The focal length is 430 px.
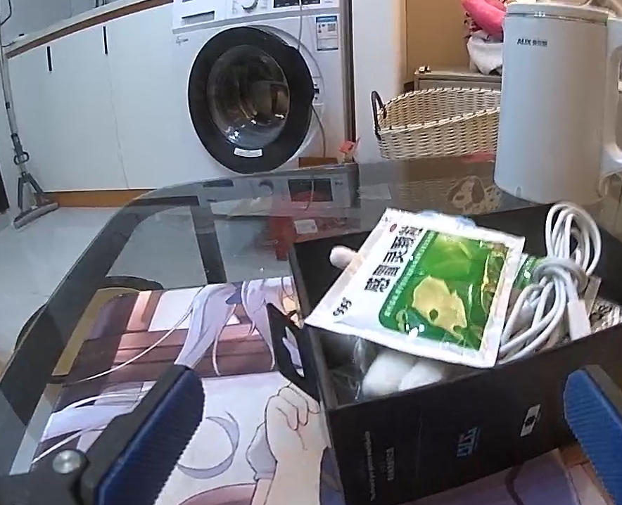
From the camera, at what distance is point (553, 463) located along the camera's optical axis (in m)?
0.16

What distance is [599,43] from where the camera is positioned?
0.33 m

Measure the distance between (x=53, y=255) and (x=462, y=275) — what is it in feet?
5.80

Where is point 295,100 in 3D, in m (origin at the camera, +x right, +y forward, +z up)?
(-0.055, 1.231, 0.449)

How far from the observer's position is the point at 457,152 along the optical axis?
3.424 ft

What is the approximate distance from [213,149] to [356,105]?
50.6cm

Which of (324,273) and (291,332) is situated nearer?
(291,332)

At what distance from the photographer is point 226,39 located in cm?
122.8

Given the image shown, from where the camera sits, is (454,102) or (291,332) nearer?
(291,332)

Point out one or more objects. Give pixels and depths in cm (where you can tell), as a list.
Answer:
- wicker basket [429,118]
- white kettle [570,105]: 37.1 cm
- washing machine [262,77]: 141.6 cm
- coiled white cable [556,296]
- black box [501,418]: 14.4 cm
- white soft toy [398,373]: 14.6 cm

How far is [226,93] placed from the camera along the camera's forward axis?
4.667 ft

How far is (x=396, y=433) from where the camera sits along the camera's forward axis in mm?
135

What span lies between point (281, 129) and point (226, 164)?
246mm

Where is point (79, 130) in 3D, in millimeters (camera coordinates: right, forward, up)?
(-1086, 1735, 539)

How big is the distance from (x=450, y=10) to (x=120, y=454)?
187.7 cm

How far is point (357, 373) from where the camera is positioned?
0.17 meters

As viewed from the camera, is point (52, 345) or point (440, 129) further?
point (440, 129)

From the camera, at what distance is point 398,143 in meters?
1.06
